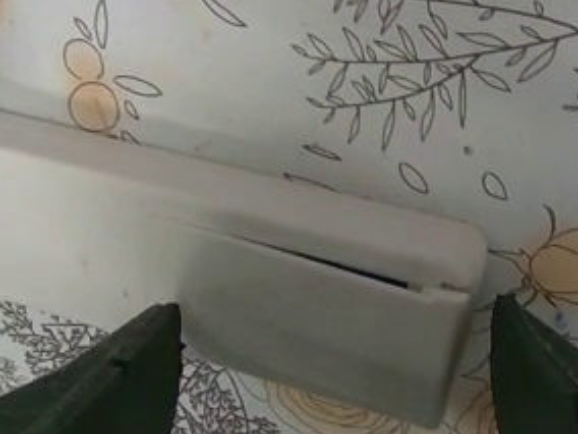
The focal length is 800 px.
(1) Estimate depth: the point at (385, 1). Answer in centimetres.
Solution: About 14.3 centimetres
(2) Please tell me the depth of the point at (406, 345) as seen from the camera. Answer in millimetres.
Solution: About 140 millimetres
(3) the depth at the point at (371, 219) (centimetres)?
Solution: About 14.7 centimetres
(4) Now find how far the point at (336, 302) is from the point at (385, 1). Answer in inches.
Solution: About 2.2 inches
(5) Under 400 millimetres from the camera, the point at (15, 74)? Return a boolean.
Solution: True
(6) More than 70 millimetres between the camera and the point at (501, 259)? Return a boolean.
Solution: True
